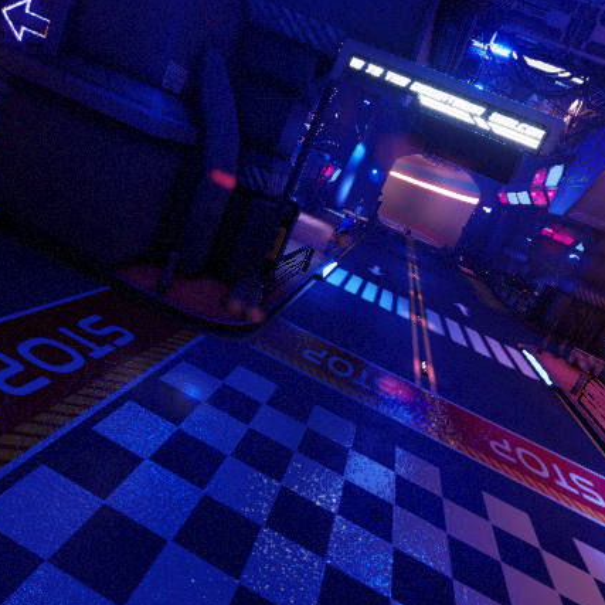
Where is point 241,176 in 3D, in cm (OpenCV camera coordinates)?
(-188, -390, 1361)

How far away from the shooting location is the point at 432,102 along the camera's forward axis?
10.2 metres

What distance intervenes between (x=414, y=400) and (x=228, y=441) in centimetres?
611

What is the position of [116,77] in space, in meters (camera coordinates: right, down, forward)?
(-4.38, -5.33, 10.26)

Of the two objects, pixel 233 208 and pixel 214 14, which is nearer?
pixel 214 14

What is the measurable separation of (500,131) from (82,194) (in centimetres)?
992

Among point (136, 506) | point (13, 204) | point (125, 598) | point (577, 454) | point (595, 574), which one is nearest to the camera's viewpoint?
point (125, 598)

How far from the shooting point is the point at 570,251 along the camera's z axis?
187 feet

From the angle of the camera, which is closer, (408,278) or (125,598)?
(125,598)

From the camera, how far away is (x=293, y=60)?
12513 mm

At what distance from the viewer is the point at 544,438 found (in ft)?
43.7

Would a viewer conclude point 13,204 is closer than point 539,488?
No

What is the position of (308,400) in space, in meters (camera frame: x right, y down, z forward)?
(0.11, 2.02, 9.75)

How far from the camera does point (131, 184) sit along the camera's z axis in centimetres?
1045

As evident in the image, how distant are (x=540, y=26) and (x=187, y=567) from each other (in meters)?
27.4

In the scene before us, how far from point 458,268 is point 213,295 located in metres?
41.3

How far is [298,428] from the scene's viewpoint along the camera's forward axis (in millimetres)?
8632

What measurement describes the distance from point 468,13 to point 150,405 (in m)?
11.2

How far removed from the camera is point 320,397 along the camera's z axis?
10090 millimetres

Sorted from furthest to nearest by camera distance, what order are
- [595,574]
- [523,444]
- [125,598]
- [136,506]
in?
[523,444] > [595,574] > [136,506] > [125,598]

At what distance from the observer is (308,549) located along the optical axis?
244 inches

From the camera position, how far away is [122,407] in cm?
717

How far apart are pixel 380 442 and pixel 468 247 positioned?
53.5 meters
